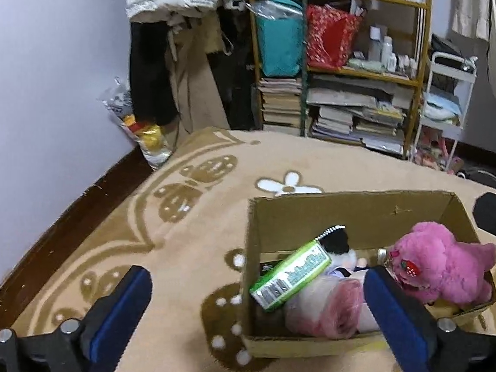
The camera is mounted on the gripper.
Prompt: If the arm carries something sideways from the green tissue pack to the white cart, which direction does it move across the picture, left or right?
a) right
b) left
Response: a)

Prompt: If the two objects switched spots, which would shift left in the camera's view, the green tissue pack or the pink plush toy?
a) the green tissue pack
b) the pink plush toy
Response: b)

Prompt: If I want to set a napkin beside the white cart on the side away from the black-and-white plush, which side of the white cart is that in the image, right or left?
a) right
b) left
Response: a)

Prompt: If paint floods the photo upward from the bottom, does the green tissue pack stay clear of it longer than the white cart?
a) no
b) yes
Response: a)

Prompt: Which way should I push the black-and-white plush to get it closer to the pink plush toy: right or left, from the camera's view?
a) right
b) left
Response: a)

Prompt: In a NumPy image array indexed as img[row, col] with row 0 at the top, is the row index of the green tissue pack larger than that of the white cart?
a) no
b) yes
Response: b)

